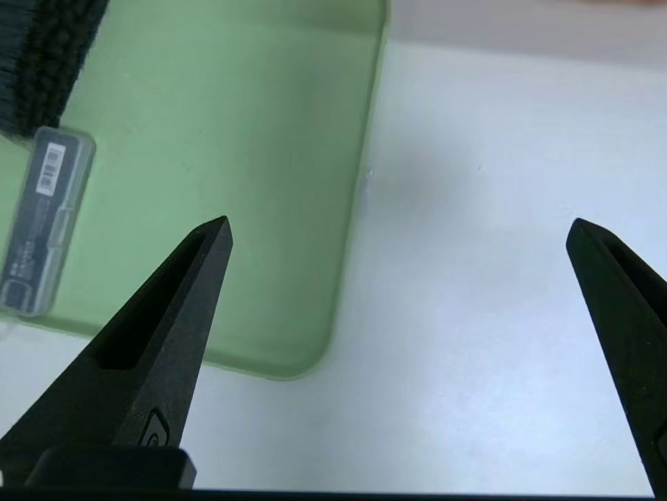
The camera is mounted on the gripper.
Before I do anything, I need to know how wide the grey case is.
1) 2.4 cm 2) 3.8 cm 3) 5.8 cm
2
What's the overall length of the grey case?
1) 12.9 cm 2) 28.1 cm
1
